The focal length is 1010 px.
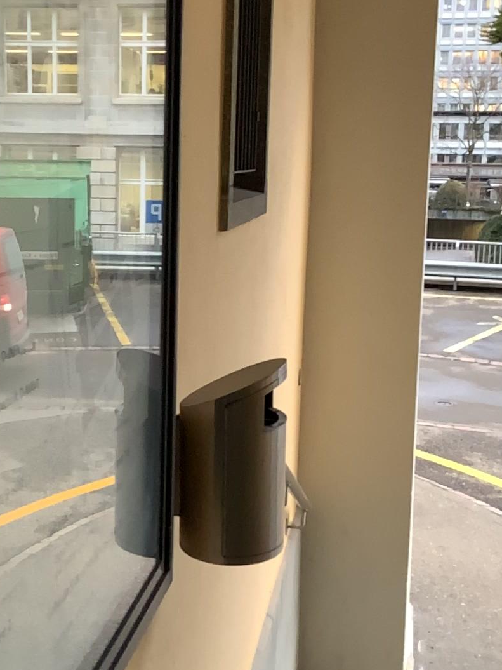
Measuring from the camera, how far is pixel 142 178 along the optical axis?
1.31 m

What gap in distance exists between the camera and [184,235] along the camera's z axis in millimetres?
1777

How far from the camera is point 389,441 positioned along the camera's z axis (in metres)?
4.19

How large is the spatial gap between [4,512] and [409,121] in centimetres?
331

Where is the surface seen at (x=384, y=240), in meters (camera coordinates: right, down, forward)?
(0.53, -0.38, 4.03)

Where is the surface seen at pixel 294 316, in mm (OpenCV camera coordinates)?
(143, -61, 3337)

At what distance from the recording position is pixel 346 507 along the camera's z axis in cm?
423

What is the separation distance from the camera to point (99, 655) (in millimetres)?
1195

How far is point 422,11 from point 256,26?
4.66ft

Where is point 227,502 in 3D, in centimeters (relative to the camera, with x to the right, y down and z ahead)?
(-4, 27, 167)

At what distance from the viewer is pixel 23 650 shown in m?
0.96

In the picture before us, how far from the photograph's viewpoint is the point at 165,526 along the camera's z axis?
1585mm

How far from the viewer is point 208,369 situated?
6.75ft

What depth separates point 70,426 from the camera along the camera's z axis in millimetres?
1077
